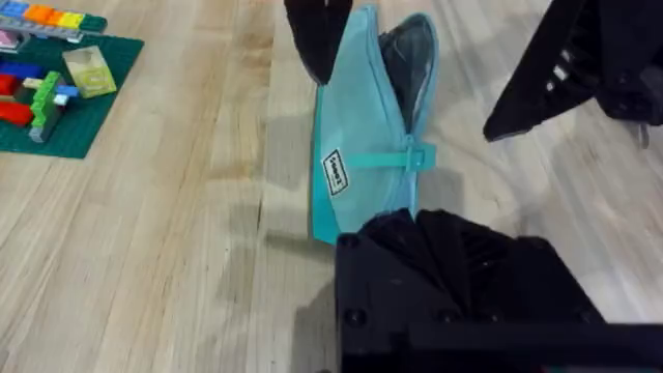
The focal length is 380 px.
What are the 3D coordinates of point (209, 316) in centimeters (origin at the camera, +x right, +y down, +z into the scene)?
(-8.0, 8.5, 25.5)

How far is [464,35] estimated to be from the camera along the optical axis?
48.6cm

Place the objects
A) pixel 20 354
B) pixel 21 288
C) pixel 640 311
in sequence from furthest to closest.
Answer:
pixel 640 311 > pixel 21 288 > pixel 20 354

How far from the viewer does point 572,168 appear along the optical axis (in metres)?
0.375

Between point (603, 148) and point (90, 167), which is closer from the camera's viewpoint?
point (90, 167)

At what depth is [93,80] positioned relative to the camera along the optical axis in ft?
1.094

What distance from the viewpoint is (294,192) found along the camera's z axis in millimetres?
319

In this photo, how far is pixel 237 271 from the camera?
0.274m

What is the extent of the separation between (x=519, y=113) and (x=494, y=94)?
254 mm

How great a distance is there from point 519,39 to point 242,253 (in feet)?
1.490

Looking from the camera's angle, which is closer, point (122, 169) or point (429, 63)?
point (429, 63)

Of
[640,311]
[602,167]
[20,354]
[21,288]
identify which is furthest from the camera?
[602,167]

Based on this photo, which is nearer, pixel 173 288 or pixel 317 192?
pixel 173 288

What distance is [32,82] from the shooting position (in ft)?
1.024

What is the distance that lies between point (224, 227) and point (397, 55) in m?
0.227

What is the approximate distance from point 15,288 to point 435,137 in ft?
1.178

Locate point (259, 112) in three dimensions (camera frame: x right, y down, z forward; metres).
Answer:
(-0.067, -0.076, 0.366)

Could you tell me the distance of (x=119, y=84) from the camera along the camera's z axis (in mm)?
361

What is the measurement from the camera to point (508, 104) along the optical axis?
0.654 feet

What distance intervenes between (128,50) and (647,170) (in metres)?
0.548

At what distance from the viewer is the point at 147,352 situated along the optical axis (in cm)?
23.8

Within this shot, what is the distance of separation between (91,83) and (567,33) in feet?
1.177

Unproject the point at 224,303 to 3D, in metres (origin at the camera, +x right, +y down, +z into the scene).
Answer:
(-0.072, 0.078, 0.261)
